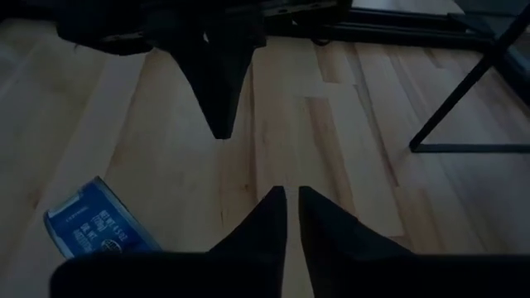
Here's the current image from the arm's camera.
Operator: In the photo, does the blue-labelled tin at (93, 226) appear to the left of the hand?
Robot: Yes.
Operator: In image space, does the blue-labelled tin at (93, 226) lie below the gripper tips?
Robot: Yes.
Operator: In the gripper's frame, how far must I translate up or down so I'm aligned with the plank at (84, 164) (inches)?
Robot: 1.7 inches down.
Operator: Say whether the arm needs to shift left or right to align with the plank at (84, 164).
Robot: Left.
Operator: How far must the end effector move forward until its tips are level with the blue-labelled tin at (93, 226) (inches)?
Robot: About 0.7 inches.
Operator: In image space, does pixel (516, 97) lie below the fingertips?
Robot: No.
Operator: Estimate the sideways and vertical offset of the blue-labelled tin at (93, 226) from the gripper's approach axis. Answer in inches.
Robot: 3.9 inches to the left; 1.1 inches down.
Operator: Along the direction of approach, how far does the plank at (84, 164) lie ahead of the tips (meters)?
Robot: About 0.132 meters.
